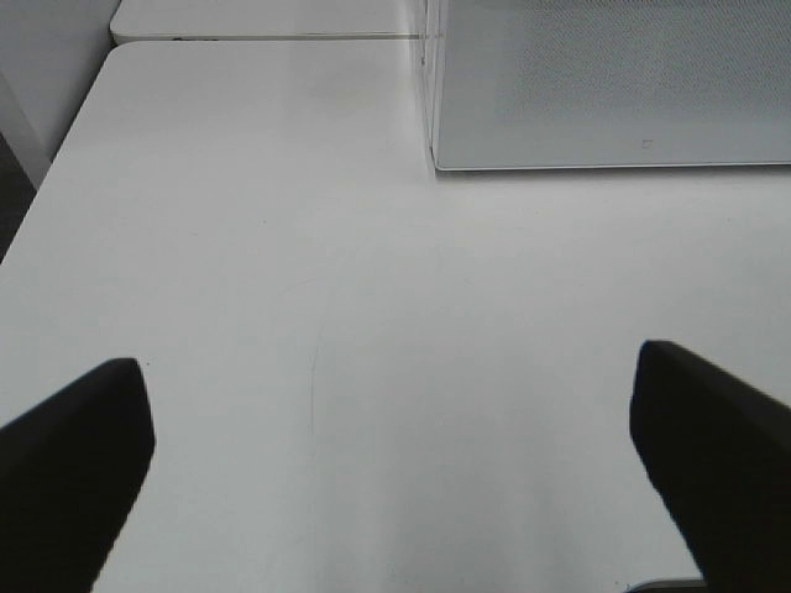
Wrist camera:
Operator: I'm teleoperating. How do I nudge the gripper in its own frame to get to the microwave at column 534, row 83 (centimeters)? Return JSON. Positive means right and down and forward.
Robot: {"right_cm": 11.3, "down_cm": -3.9, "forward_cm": 38.3}
